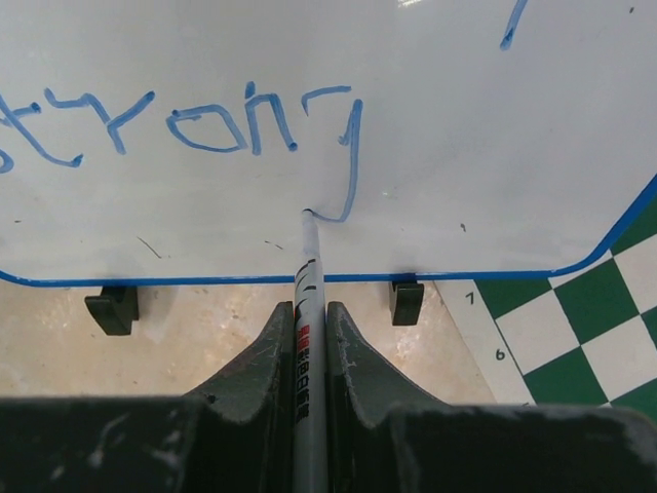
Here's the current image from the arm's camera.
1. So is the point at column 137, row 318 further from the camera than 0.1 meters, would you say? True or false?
True.
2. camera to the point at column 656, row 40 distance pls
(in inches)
4.8 inches.
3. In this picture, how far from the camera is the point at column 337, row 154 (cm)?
15.7 centimeters.
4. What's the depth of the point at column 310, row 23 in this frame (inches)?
4.7 inches.
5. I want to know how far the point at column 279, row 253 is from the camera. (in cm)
20.6 centimeters.
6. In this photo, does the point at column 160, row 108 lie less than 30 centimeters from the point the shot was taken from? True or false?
True.
